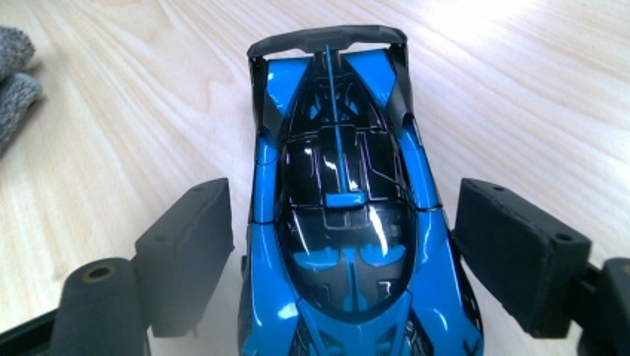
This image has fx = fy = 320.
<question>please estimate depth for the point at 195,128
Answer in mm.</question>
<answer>Around 162 mm.</answer>
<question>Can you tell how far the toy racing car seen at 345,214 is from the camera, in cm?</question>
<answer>Around 8.8 cm.</answer>
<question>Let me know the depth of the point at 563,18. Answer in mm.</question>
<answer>Around 187 mm.</answer>
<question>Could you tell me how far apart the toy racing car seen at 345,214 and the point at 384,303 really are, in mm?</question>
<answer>Around 27 mm.</answer>
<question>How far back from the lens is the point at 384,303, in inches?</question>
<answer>Around 3.5 in.</answer>
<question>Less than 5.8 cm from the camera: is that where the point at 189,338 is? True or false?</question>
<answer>False.</answer>
